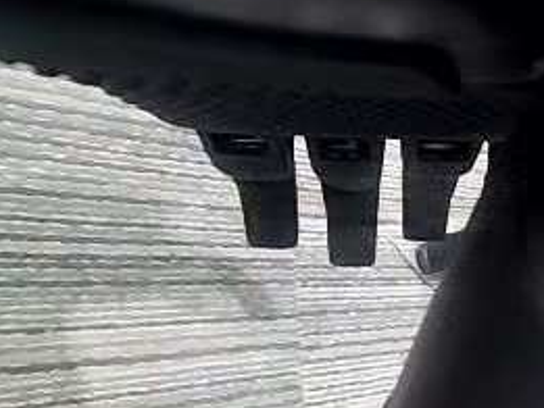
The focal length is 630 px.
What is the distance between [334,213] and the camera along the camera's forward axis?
0.175 meters

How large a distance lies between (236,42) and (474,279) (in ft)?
0.098

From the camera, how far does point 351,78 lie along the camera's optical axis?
6.5cm

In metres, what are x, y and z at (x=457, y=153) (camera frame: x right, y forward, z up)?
(0.034, 0.114, 0.010)

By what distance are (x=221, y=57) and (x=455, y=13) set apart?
0.022 m

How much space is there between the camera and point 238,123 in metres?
0.086

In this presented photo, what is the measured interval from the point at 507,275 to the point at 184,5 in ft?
0.112

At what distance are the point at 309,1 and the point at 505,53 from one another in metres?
0.018

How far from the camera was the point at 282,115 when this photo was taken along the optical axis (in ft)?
0.267

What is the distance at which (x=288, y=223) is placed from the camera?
183 mm

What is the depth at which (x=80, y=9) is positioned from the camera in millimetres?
58

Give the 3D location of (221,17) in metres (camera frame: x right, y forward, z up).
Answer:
(-0.004, 0.056, 0.015)

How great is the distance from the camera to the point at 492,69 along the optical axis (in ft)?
0.193

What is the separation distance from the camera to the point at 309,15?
0.178ft

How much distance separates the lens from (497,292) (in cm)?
5.2

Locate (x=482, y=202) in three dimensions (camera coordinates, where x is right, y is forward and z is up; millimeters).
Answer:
(21, 61, 0)
